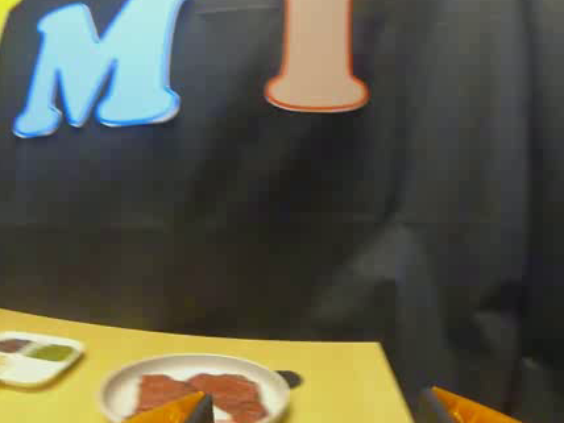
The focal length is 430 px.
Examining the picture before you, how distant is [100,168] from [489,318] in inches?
26.47

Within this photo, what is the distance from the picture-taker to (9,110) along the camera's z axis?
701 millimetres

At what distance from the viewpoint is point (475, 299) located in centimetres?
59.1

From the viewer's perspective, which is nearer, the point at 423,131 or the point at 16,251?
the point at 423,131

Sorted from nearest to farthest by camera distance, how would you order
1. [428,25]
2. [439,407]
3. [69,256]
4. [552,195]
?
[439,407] < [552,195] < [428,25] < [69,256]

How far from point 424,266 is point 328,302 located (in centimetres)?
16.0

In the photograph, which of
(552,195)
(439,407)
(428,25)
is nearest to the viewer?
(439,407)

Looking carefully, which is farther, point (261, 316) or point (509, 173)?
point (261, 316)

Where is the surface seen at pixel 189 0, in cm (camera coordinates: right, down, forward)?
(-16.5, -40.9, 63.9)

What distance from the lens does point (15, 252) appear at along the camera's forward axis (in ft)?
2.268

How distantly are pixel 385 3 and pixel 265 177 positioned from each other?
38.2cm

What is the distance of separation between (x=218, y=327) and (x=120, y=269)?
19.3 centimetres

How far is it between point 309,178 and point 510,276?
35.0 centimetres

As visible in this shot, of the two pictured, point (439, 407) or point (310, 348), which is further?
point (310, 348)

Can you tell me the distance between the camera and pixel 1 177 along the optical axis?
0.698 m

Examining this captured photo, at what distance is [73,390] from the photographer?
436 millimetres

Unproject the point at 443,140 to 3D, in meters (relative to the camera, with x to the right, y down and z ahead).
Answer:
(0.239, -0.125, 0.608)

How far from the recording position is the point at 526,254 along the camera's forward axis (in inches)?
22.37

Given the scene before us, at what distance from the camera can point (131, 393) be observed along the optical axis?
42.9cm

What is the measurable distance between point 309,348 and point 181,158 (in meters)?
0.378

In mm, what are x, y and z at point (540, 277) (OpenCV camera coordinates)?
(386, 111, 557)

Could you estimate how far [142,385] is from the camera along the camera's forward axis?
434 millimetres

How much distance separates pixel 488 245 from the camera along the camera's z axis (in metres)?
0.586
